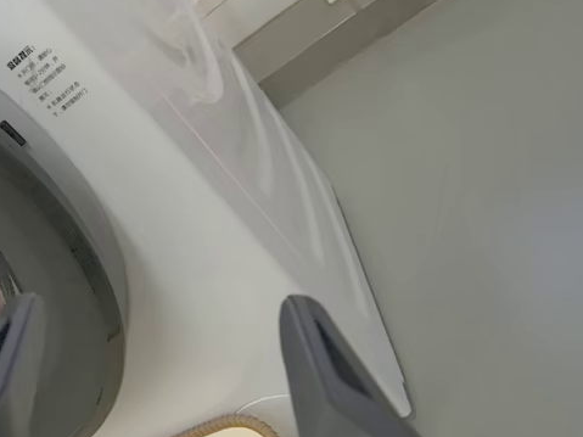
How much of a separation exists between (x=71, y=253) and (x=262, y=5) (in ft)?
3.092

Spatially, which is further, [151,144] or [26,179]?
[151,144]

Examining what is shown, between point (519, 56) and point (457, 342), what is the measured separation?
1.412 feet

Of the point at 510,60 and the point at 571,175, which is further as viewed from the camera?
the point at 510,60

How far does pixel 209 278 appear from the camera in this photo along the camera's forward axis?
45.7 cm

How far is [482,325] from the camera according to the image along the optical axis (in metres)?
0.642

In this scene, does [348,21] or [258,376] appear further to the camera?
[348,21]

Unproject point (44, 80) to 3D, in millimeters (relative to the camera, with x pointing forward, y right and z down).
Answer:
(341, -150, -85)

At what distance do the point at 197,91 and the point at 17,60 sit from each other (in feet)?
0.609

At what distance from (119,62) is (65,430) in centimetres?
30.2

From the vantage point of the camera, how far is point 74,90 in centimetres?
34.9

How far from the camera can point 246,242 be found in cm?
44.1

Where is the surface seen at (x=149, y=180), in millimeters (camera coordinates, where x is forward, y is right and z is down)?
(395, -96, -26)

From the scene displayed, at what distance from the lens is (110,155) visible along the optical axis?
14.91 inches

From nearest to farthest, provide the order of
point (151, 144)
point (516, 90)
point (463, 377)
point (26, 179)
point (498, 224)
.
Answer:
point (26, 179)
point (151, 144)
point (463, 377)
point (498, 224)
point (516, 90)

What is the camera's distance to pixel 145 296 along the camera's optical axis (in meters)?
0.459

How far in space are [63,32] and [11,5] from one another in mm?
33

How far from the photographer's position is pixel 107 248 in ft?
1.299

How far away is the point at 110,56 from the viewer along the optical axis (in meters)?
0.362

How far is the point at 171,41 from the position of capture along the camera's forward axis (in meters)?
0.510

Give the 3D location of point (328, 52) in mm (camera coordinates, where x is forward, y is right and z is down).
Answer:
(1085, 58, -290)

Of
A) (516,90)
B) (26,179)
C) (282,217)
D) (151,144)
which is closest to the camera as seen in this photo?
(26,179)

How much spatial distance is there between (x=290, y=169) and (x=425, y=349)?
9.06 inches
